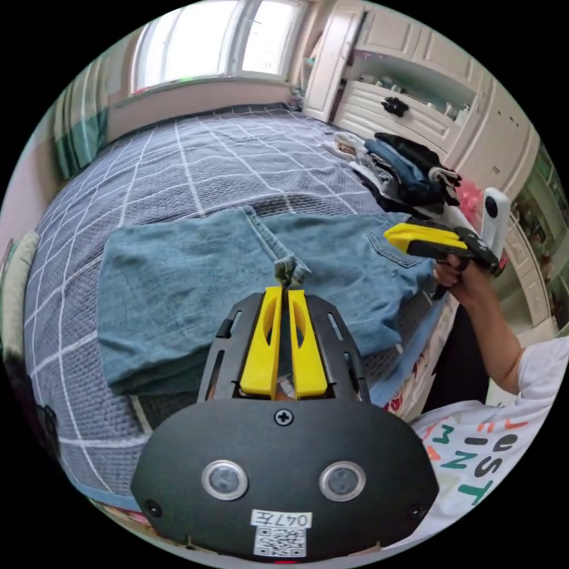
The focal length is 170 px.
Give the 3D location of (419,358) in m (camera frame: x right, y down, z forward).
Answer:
(0.234, 0.121, 0.219)

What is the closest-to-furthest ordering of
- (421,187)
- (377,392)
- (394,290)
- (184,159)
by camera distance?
(377,392), (394,290), (421,187), (184,159)

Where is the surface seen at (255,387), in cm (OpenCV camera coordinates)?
(-1.3, 4.1, 6.2)

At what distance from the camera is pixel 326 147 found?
581 mm

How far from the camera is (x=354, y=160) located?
0.497 m

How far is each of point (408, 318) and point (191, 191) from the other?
0.505m

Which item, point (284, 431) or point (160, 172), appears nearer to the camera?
point (284, 431)

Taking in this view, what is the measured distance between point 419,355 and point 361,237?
0.243 m

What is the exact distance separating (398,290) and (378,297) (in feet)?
0.135

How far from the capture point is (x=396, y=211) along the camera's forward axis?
0.420 m

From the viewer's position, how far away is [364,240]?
0.949ft

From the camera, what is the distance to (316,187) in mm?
400

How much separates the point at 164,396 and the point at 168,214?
296mm

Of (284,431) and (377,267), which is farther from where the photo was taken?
(377,267)

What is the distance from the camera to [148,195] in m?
0.267

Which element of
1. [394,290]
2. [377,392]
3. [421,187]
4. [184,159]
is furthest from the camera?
[184,159]

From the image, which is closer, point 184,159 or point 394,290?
point 394,290

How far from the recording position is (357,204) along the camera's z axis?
0.398 meters

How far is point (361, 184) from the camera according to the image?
47.9 centimetres

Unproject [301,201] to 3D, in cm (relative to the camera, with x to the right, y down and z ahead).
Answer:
(3.4, -19.1, 33.3)

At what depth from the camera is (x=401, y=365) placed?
200 millimetres

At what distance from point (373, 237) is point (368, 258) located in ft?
0.206

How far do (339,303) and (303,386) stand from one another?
0.509ft
